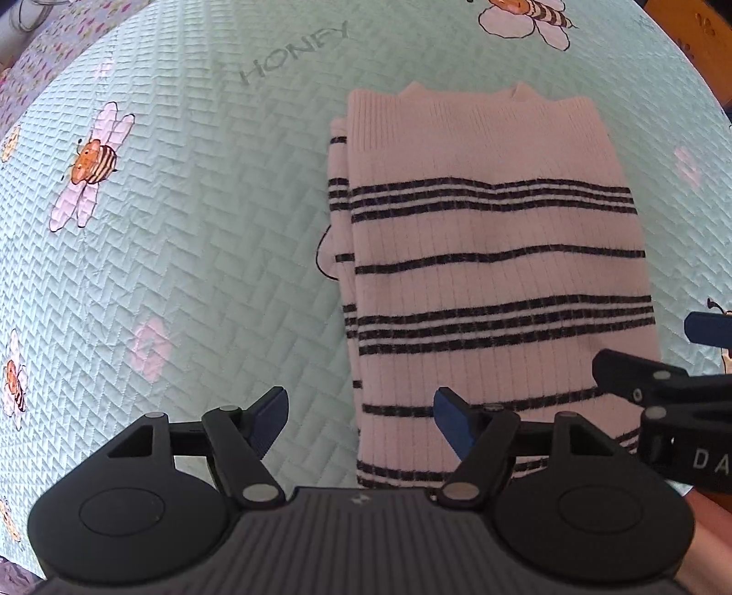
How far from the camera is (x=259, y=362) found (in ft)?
0.855

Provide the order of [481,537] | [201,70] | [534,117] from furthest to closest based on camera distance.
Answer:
[201,70]
[534,117]
[481,537]

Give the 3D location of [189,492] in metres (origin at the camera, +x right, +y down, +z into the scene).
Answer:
(-0.036, 0.038, 0.057)

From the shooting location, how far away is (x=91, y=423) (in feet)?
0.897

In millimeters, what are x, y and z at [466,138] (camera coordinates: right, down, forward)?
(91, -148, 254)

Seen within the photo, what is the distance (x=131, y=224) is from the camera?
0.956ft

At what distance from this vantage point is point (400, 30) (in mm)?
280

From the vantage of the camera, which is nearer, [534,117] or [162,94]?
[534,117]

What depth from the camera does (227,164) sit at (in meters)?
0.284

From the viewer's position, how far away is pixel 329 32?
289 mm

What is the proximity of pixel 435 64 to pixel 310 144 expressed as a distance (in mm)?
156

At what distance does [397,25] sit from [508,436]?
408 mm

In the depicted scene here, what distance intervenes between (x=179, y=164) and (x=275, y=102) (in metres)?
0.117

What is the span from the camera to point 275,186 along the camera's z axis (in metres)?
0.274

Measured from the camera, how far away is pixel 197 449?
90 millimetres

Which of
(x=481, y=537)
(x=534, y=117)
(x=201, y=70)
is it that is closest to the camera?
(x=481, y=537)

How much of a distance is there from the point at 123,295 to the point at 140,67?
36.0cm

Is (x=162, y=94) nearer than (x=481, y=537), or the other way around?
(x=481, y=537)

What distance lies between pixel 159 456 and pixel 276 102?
32.7cm

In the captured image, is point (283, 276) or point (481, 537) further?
point (283, 276)

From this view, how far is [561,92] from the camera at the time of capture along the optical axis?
0.254 meters

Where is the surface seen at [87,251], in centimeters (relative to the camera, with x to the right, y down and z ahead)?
(-31.7, -7.0, 29.7)

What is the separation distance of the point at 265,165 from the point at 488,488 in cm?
29.6
